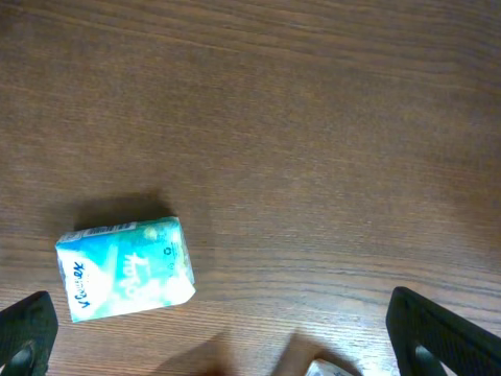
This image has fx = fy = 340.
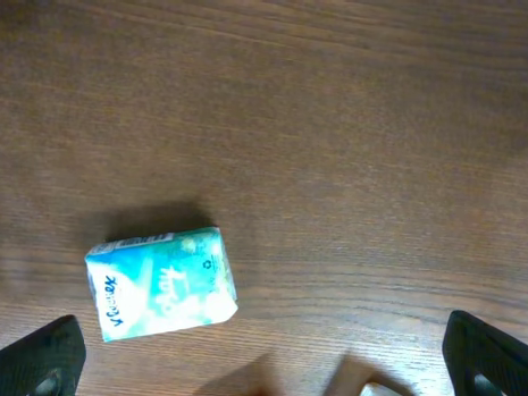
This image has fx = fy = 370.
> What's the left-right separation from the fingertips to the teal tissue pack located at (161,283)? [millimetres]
56 millimetres left
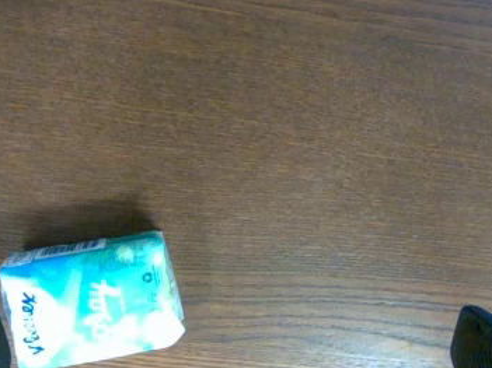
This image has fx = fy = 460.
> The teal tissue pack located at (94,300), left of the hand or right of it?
Left
